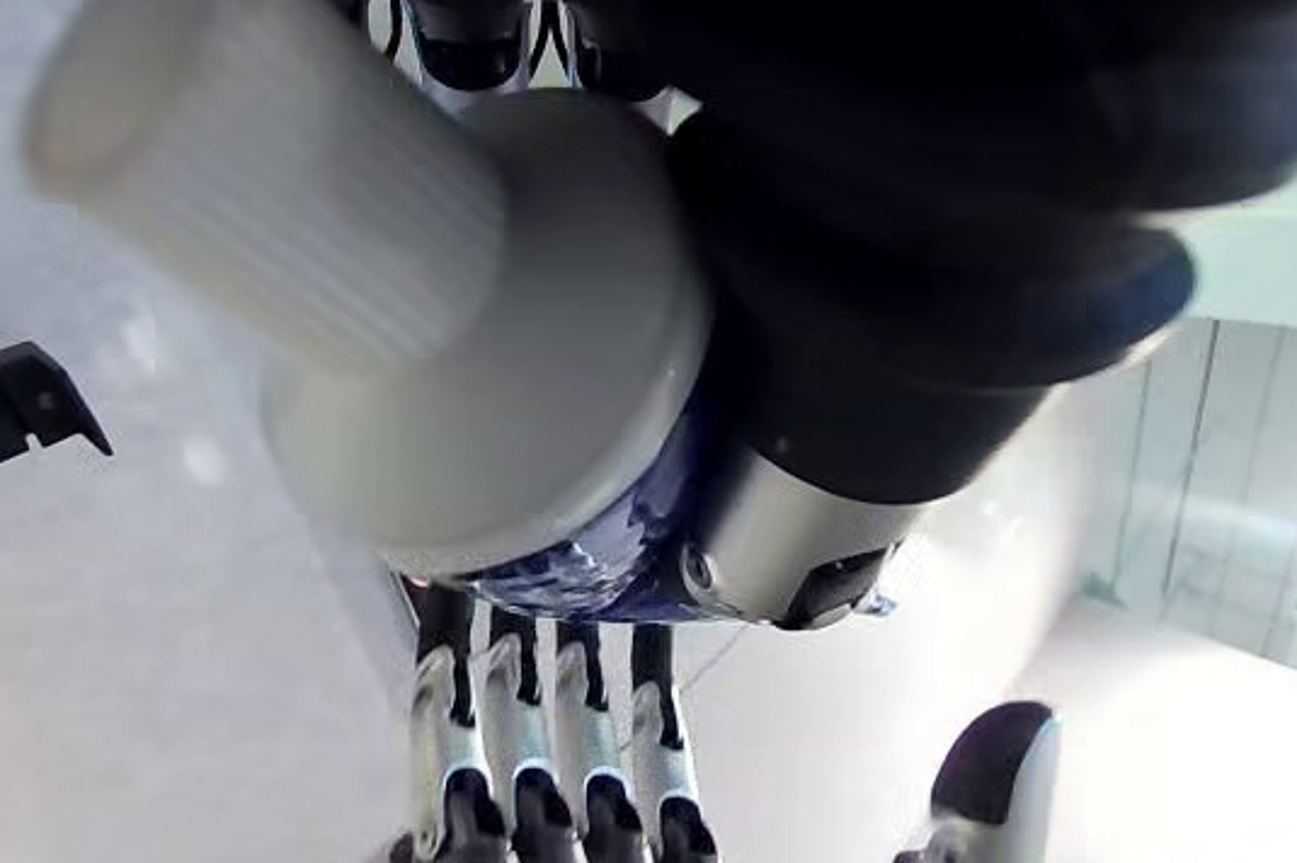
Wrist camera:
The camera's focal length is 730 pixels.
Prompt: Check whether the width of the white cap is under 60 mm.
A) No
B) Yes
Response: B) Yes

Prompt: What's the camera depth reading for the white cap?
A) 79 mm
B) 56 mm
Response: B) 56 mm

